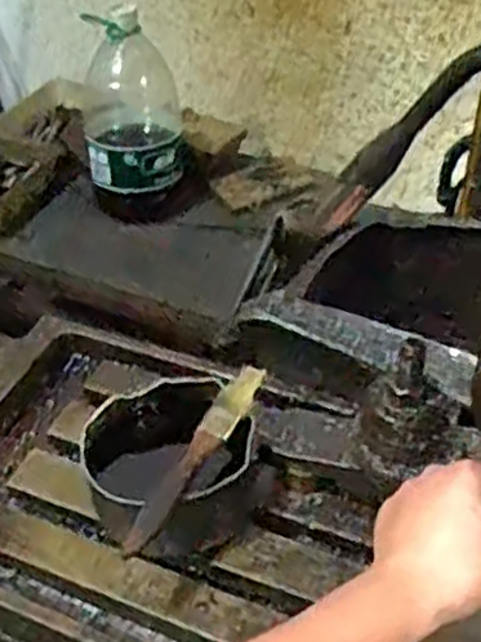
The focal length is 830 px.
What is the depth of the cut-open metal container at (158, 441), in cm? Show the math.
Opposite edges: (82, 468), (279, 469)
Actual size: about 12.8 cm
Apparent size = sqrt((279 - 82)^2 + (469 - 468)^2) = 197 px
Distance = focal length * actual size / apparent size = 830 * 12.8 / 197 = 53.9 cm
